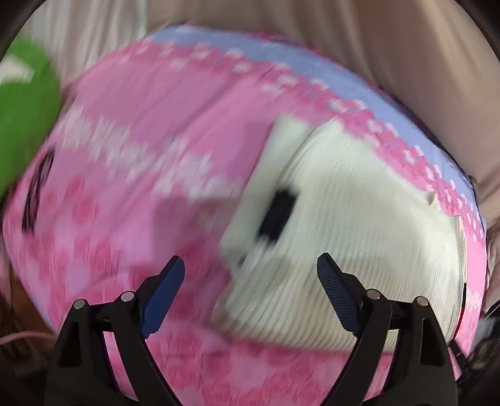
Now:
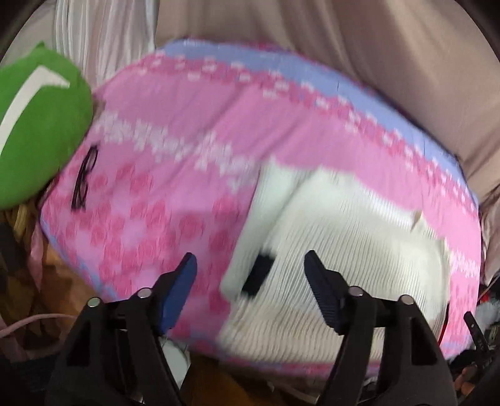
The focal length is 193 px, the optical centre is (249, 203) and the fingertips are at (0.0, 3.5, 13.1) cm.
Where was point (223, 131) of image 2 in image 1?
[200, 137]
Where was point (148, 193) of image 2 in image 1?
[93, 225]
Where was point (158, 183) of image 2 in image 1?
[105, 211]
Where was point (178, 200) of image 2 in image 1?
[127, 237]
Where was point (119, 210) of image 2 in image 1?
[63, 242]
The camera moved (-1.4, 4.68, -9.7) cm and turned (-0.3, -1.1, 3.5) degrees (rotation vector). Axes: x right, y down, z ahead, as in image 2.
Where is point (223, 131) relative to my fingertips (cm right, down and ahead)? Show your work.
In image 1: (200, 137)
Lens distortion: small
With the camera's turn undone = (200, 137) rotated by (0.3, 1.1, -3.5) degrees = (200, 139)
Parallax in x = 200 - 223 = -23 px
Pixels from centre = 200 - 249 = -49 px
Depth = (focal length * move right - pixels from centre * move ahead) / parallax = (193 * (-1.4) - (-49) * (-9.7)) / (-23) = (-270.2 - 475.3) / (-23) = -745.5 / (-23) = 32.4 cm
Right of the camera: about -4.7 cm
Down from the camera: about -12.7 cm
From the fingertips = (right, down, depth) - fingertips = (-4.7, -12.7, 32.4) - (0.0, 3.5, 13.1) = (-4.7, -16.2, 19.3) cm
Is that point where the fingertips would close? no
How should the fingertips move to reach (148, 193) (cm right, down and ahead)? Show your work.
In image 1: (93, 225)
Lens distortion: too large to triangulate
Depth by eye: about 25.4 cm
Right of the camera: about -14.8 cm
Down from the camera: about -1.4 cm
From the fingertips = (right, down, depth) - fingertips = (-14.8, -1.4, 25.4) - (0.0, 3.5, 13.1) = (-14.8, -4.9, 12.3) cm
Is that point where the fingertips would close? no
